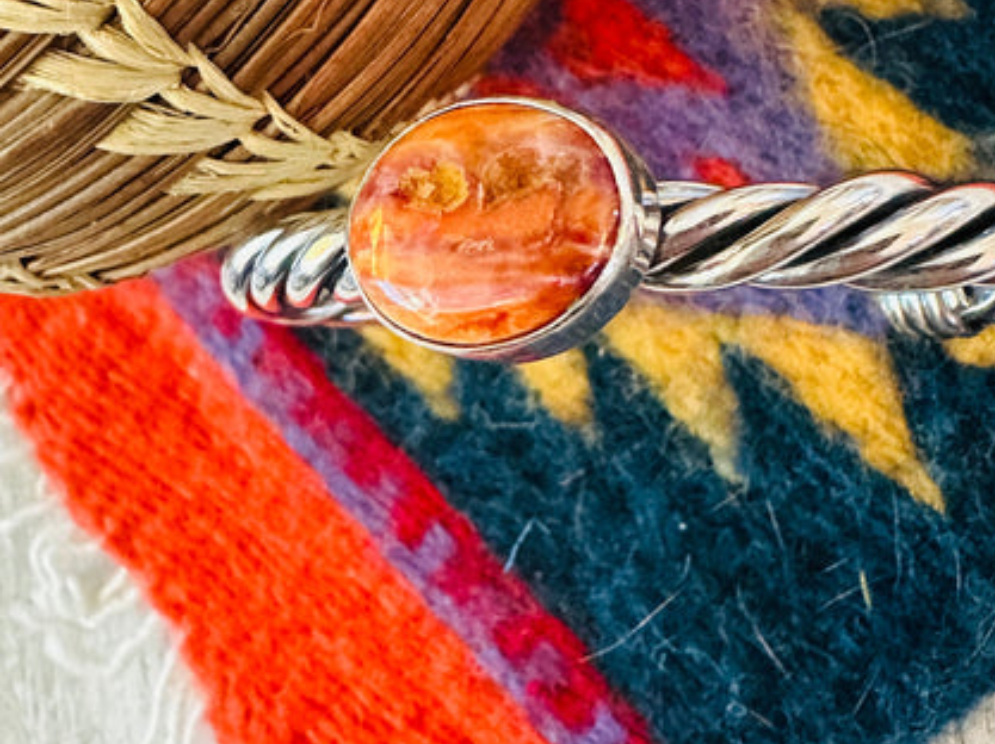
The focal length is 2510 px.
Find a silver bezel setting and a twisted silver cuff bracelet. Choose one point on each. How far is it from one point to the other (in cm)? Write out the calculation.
Silver bezel setting: pixel (612, 270), depth ≈ 16.7 cm
Twisted silver cuff bracelet: pixel (609, 227), depth ≈ 16.8 cm
Difference in the image plane ≈ 0.3 cm
Depth difference = 16.8 - 16.7 = 0.1 cm
Total distance = √(difference in the image plane² + depth difference²) = √(0.3² + 0.1²) = 0.3 cm
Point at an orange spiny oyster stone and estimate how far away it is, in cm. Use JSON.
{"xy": [483, 222], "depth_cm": 17.0}
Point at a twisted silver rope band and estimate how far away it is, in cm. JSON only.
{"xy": [810, 251], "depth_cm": 16.8}
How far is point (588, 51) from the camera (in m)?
0.238
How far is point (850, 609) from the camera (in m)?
0.221
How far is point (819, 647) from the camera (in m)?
0.221
